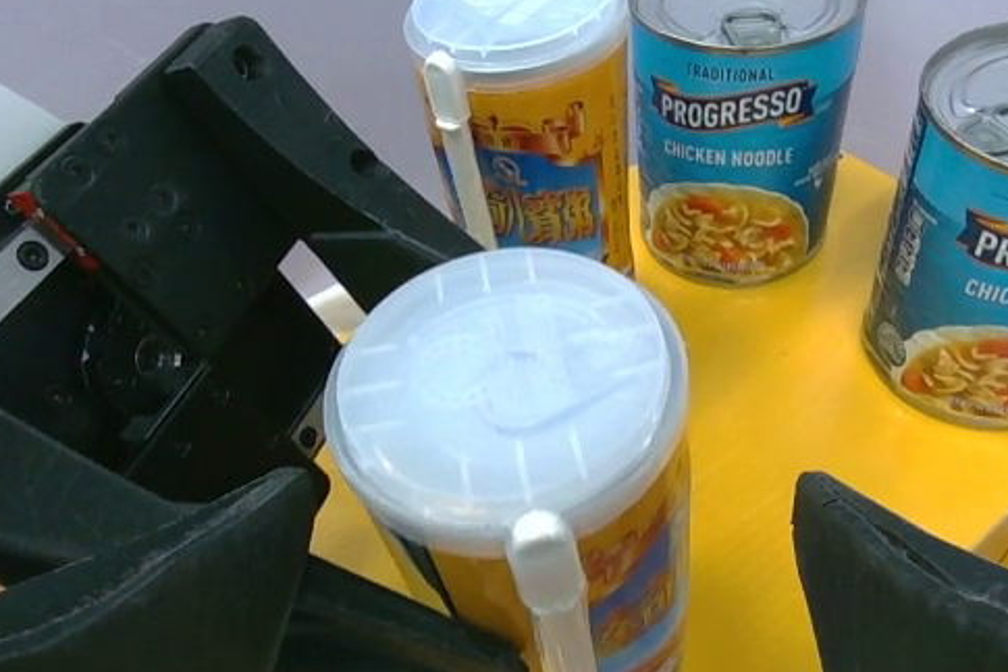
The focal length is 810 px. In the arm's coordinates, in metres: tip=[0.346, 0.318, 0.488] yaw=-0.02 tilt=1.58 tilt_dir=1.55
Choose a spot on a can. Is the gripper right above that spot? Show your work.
Can: pixel (745, 21)
Where the gripper would land: (549, 492)
Gap right in the picture ≈ 0.062 m
Gap up in the picture ≈ 0.200 m
Picture right, in the arm's axes = (cos(yaw), sin(yaw)) = (cos(-0.02), sin(-0.02)) = (1.000, -0.020)
Picture up, in the arm's axes = (-sin(yaw), cos(yaw)) = (0.020, 1.000)
Move = gap right · picture right + gap up · picture up = 0.062 · (1.000, -0.020) + 0.200 · (0.020, 1.000) = (0.066, 0.199) m
New position = tip + move = (0.346, 0.318) + (0.066, 0.199) = (0.412, 0.517) m
Distance to move = √(0.066² + 0.199²) = 0.210 m
Lined up (within 0.02 m)? 0.210 ≥ 0.02, so no
